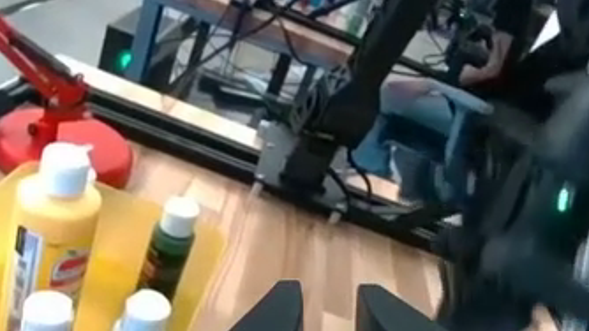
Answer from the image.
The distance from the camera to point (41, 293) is 31.3 cm.
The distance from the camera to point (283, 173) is 74.3 cm.
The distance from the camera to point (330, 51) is 176.5 cm.
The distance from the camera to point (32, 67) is 55.1 cm.
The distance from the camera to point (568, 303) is 27.3 cm.
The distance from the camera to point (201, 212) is 64.5 cm.
